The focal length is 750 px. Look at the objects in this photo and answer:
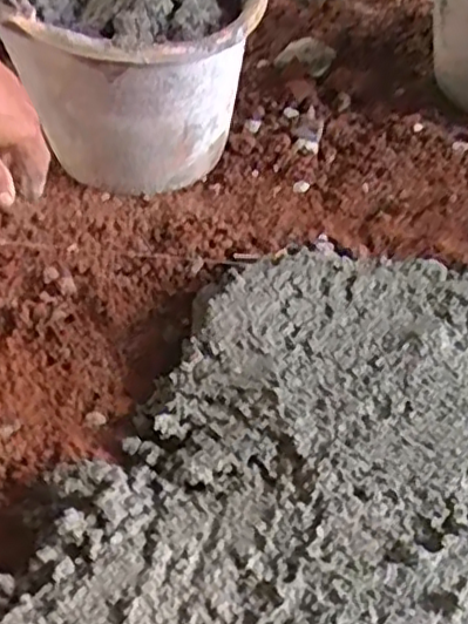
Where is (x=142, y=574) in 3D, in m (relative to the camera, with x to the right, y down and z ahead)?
(-0.052, 0.149, 0.424)

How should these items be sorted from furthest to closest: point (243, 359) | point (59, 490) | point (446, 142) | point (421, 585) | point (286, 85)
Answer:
point (286, 85) → point (446, 142) → point (243, 359) → point (59, 490) → point (421, 585)

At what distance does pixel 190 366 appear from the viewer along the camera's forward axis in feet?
1.835

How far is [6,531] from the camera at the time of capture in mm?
507

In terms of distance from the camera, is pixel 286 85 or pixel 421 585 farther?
pixel 286 85

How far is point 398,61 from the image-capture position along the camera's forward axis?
102.2 centimetres

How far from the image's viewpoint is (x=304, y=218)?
0.776 metres

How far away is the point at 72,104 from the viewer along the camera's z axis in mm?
736

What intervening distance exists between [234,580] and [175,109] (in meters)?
0.470

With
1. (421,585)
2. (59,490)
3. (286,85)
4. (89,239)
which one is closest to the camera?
(421,585)

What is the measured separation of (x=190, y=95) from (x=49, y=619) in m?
0.492

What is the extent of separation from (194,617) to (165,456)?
0.129 m

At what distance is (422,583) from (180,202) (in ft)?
1.673

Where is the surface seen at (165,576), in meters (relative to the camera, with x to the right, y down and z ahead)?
(-0.039, 0.150, 0.423)

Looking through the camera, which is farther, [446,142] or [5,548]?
[446,142]

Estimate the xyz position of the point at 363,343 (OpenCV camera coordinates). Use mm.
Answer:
(96, 23, 555)

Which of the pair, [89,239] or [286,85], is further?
[286,85]

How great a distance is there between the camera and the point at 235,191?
0.818 m

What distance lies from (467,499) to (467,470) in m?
0.022

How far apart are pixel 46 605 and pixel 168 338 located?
25.8 centimetres

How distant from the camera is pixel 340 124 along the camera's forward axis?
2.907 ft

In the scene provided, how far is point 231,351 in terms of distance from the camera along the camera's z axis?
55.6cm

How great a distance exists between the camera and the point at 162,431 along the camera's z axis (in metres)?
0.527
